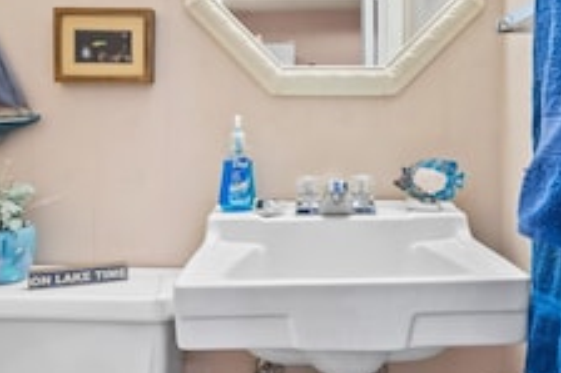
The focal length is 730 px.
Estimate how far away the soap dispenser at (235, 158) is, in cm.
140.2
